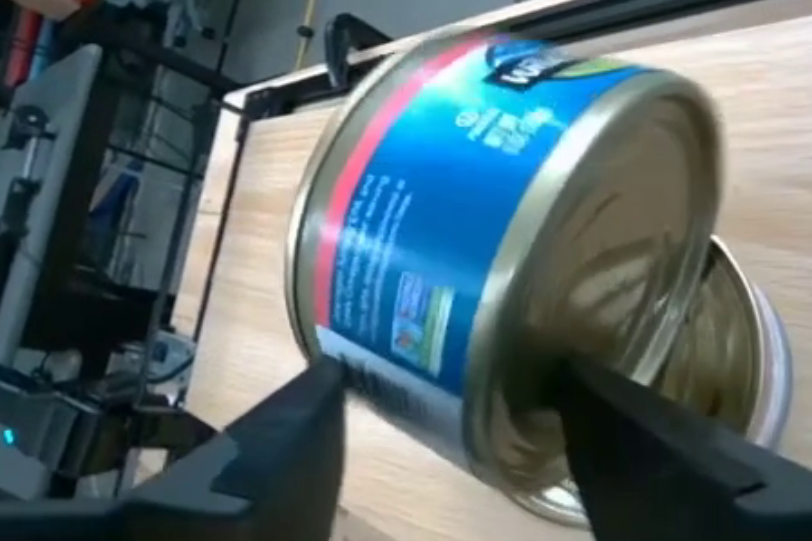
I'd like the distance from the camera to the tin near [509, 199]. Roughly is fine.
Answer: 86 mm
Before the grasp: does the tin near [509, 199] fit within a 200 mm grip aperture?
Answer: Yep
